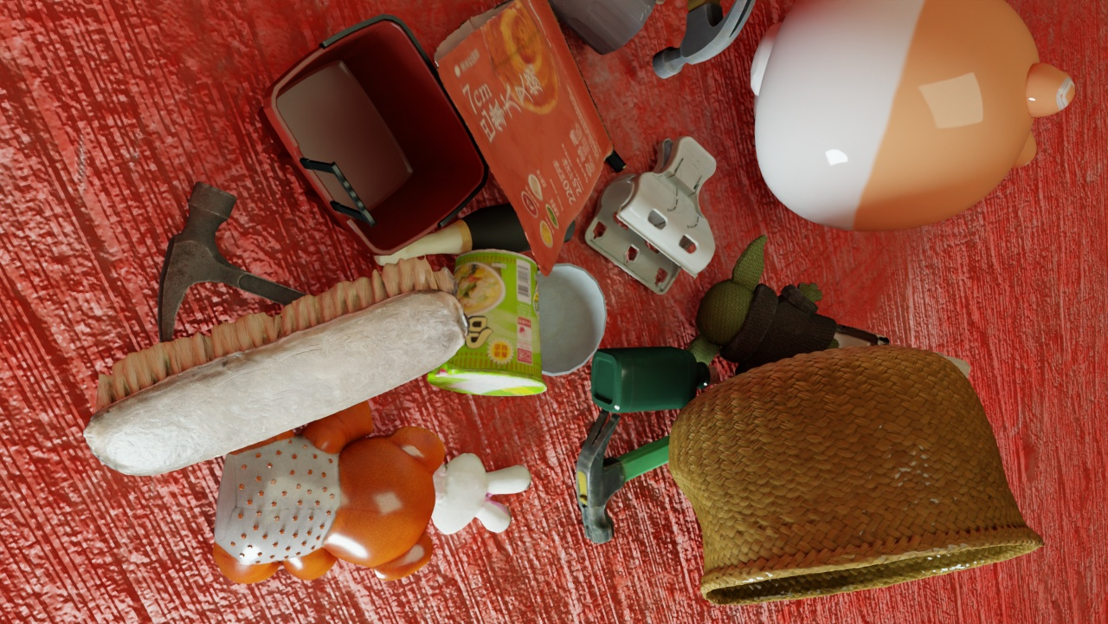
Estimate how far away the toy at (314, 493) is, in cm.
64.5
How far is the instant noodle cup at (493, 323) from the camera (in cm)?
66.5
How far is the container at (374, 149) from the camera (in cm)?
56.0
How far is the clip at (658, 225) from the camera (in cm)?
79.1
